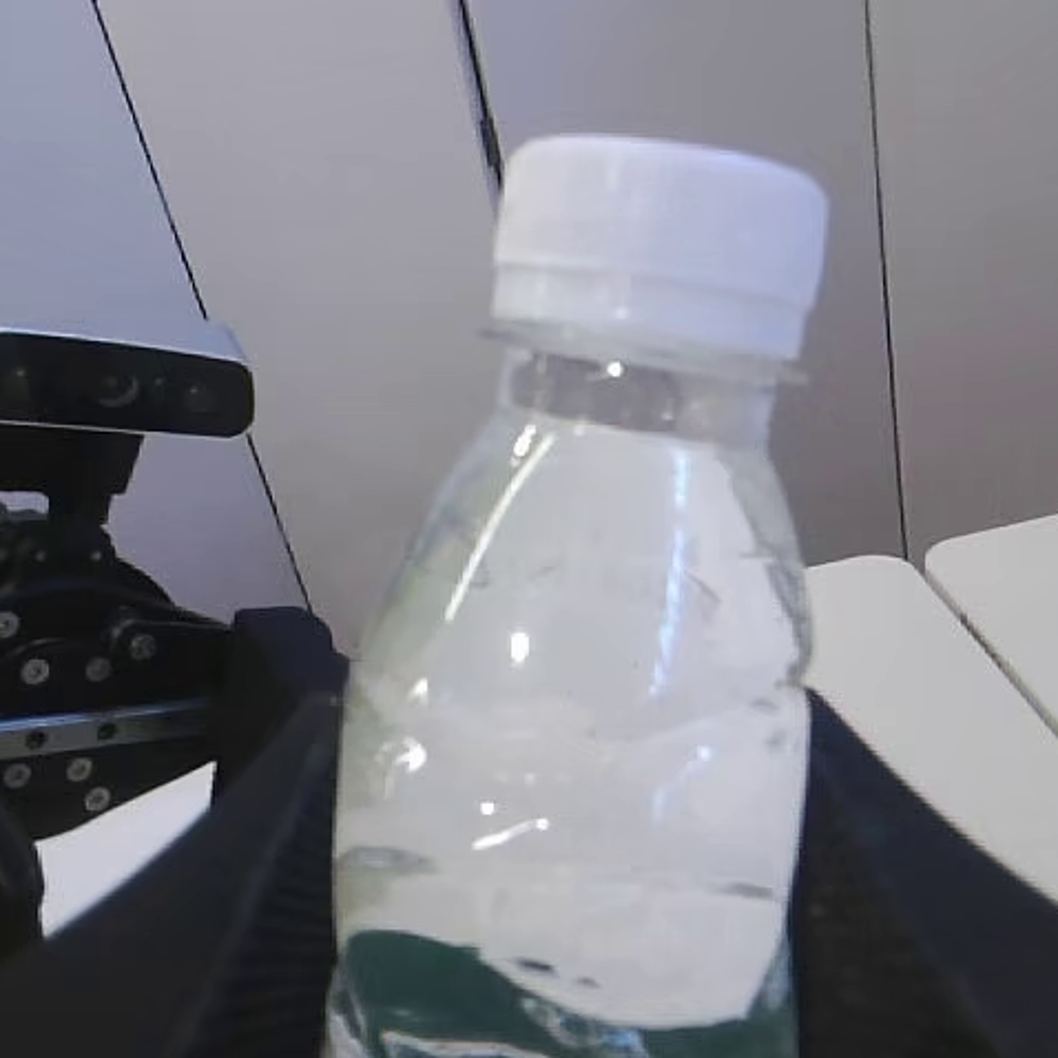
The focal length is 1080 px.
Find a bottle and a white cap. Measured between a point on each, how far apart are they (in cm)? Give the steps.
Bottle: at (572, 775), depth: about 8.9 cm
White cap: at (645, 242), depth: about 9.4 cm
Offset in the image plane: about 4.5 cm
Depth offset = 9.4 - 8.9 = 0.5 cm
Straight-line distance = sqrt(offset in the image plane^2 + depth offset^2) = sqrt(4.5^2 + 0.5^2) = 4.5 cm
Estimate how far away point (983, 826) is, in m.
0.55
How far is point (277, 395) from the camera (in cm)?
134.1
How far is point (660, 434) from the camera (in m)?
0.10
